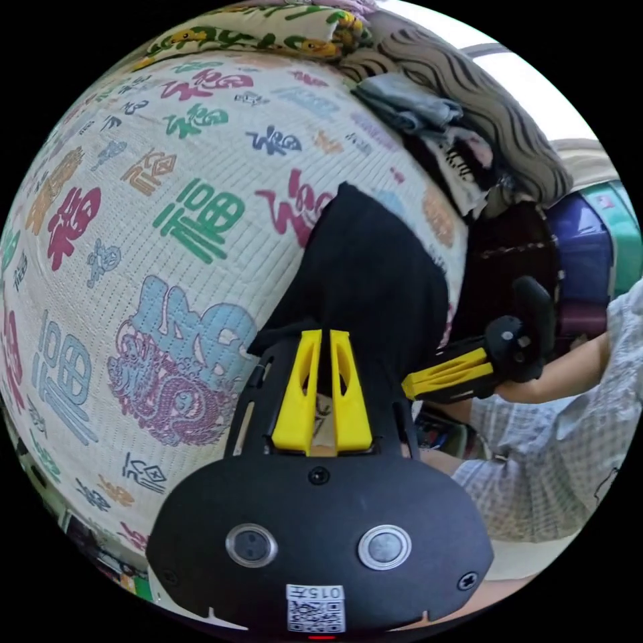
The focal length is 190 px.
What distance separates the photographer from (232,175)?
0.16 m

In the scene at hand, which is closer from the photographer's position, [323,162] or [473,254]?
[323,162]

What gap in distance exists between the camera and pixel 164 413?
0.453 ft

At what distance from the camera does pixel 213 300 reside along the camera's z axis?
0.17 meters

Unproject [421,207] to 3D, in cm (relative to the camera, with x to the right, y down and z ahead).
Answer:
(22.0, -27.1, 33.8)

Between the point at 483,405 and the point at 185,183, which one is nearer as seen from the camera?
the point at 185,183

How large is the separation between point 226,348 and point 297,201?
0.634ft

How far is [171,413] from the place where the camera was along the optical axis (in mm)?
142

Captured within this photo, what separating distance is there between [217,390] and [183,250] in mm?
146

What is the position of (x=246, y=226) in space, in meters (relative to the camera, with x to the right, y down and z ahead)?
(-0.085, -0.111, 0.177)

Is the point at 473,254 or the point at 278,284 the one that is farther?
the point at 473,254

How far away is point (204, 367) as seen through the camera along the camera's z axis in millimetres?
161

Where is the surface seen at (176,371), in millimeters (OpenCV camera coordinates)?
(-145, 42, 148)

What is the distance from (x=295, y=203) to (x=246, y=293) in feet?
0.42

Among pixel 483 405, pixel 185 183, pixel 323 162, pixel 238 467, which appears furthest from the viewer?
pixel 483 405

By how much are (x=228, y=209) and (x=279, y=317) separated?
13.6 centimetres

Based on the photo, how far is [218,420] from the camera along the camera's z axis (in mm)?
165

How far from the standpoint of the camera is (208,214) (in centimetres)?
15.7

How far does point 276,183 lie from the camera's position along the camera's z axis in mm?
189

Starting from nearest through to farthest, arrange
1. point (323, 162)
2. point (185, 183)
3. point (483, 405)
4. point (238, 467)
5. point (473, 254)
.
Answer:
point (238, 467)
point (185, 183)
point (323, 162)
point (483, 405)
point (473, 254)

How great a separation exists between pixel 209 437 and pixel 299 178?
1.093 feet

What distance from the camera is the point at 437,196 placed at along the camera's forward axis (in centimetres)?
39.4

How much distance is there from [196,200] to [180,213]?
0.075ft
